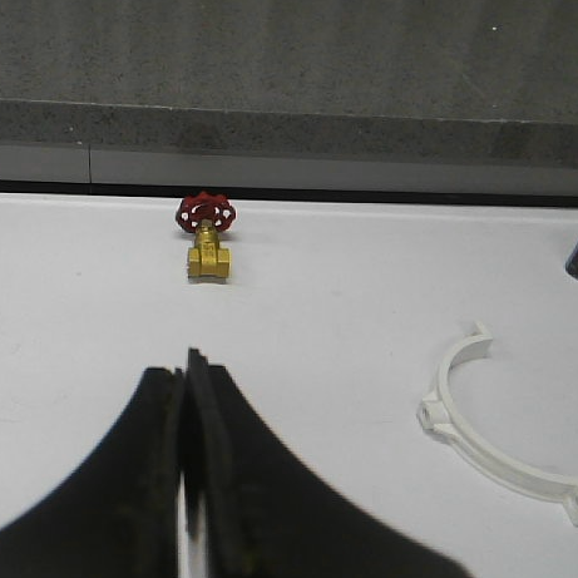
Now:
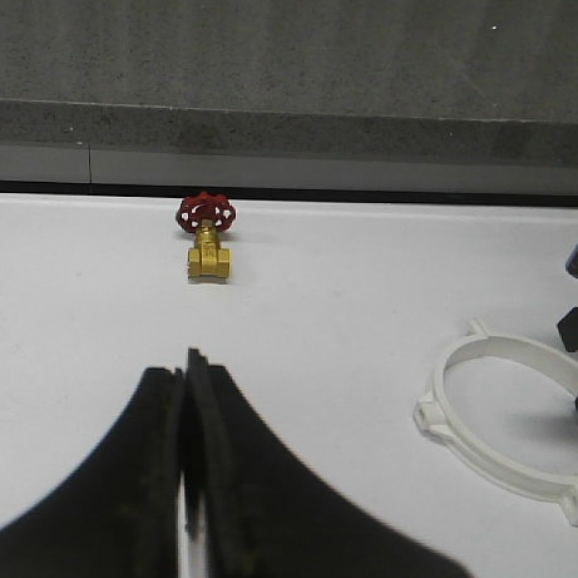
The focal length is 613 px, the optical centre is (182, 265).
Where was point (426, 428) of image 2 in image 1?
[430, 427]
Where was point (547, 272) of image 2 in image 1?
[548, 273]
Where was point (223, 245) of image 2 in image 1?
[223, 245]
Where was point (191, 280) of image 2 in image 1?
[190, 280]
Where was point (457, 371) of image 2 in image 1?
[461, 371]
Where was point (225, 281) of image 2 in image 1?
[224, 281]
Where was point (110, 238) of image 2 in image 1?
[111, 238]
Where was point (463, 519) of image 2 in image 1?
[463, 519]
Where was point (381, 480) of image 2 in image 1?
[382, 480]
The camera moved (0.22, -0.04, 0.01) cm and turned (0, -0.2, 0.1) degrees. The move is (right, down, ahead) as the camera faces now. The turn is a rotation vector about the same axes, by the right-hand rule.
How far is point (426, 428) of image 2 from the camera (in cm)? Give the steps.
In image 1: (430, 427)
Lens distortion: small
Without the rotation = (430, 427) rotated by (0, 0.2, -0.1) degrees = (433, 427)
Disparity in x = 433 - 426 = 7 px, too small to triangulate
Estimated depth ~ 40.1 cm
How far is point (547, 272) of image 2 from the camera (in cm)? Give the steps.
In image 1: (548, 273)
Lens distortion: small
Without the rotation = (548, 273) rotated by (0, 0.2, -0.1) degrees = (551, 272)
Disparity in x = 551 - 547 = 4 px, too small to triangulate
Estimated depth ~ 53.3 cm
